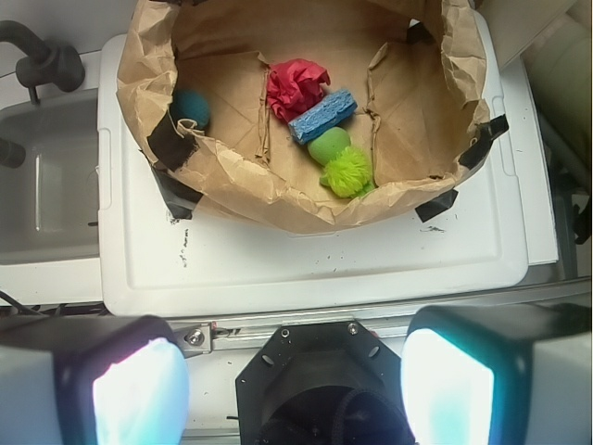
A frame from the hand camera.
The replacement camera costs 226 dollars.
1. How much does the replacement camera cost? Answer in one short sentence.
The replacement camera costs 226 dollars.
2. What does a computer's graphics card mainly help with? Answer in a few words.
Rendering images and video
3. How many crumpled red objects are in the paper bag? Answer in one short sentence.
There is one crumpled red object in the bag.
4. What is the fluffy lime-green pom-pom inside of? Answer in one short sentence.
The pom-pom is inside the brown paper bag.
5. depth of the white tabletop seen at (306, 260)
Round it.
0.29 metres
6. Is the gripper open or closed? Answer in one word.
Open
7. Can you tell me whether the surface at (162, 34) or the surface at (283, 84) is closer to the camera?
the surface at (162, 34)
